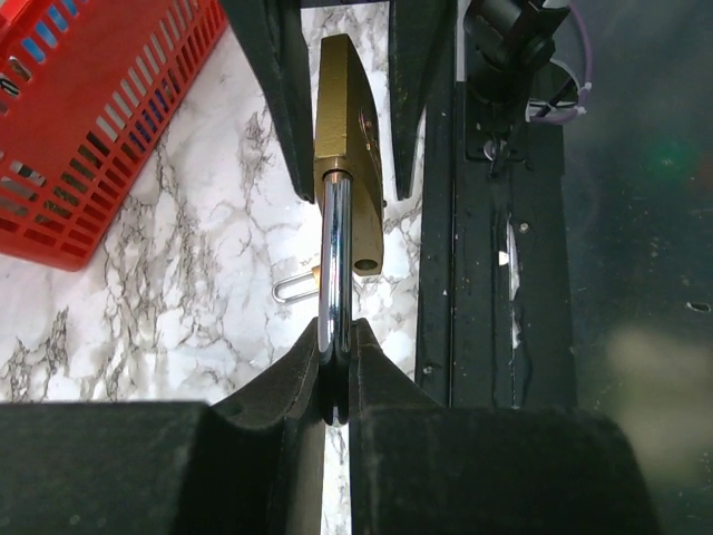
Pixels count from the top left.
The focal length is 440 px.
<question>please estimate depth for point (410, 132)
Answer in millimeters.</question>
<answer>Maybe 142 millimeters.</answer>
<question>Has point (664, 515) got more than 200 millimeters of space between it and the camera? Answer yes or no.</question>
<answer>Yes</answer>
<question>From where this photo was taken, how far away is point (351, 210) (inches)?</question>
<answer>About 4.7 inches from the camera.</answer>
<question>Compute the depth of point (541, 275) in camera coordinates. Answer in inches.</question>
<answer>About 18.3 inches from the camera.</answer>
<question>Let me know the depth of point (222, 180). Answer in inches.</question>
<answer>Close to 19.9 inches.</answer>
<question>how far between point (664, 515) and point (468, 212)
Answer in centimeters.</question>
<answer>Close to 34.6 centimeters.</answer>
